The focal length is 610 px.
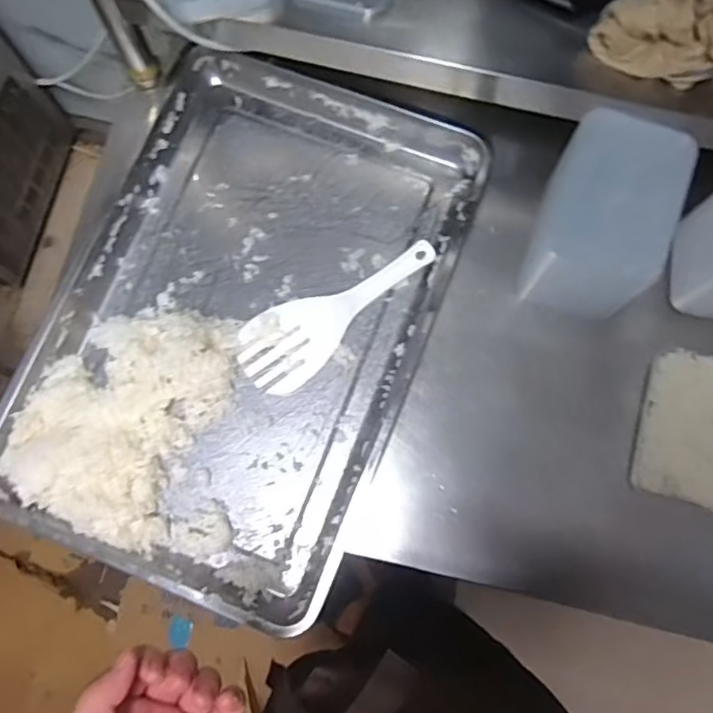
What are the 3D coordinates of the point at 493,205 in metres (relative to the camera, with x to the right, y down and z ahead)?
(0.165, -0.182, 0.744)

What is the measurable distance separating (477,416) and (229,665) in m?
1.00

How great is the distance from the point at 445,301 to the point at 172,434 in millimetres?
335

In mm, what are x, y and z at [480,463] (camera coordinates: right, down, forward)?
(138, 120, 681)

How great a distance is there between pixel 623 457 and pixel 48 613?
4.358 feet

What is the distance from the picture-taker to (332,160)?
0.75 metres

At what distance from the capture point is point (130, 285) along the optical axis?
71.4 cm

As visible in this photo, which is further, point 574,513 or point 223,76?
point 223,76

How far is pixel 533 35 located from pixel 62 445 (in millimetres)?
651

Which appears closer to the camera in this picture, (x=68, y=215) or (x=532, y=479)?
(x=532, y=479)

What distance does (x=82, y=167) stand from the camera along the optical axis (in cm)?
163.3

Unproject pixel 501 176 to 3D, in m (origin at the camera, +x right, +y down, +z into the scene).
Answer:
(0.172, -0.214, 0.735)

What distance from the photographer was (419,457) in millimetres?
669

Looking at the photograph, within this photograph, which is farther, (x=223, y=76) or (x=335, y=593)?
(x=335, y=593)

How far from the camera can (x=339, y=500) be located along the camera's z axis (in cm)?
65.0

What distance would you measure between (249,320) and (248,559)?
256 millimetres

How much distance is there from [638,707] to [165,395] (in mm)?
1229

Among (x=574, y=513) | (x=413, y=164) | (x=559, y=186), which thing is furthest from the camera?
(x=413, y=164)

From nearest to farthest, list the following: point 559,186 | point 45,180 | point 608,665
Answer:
1. point 559,186
2. point 608,665
3. point 45,180

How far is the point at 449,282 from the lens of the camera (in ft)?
2.28

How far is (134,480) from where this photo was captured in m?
0.63

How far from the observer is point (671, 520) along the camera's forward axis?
0.66 meters

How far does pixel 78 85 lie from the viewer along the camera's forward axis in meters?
1.45
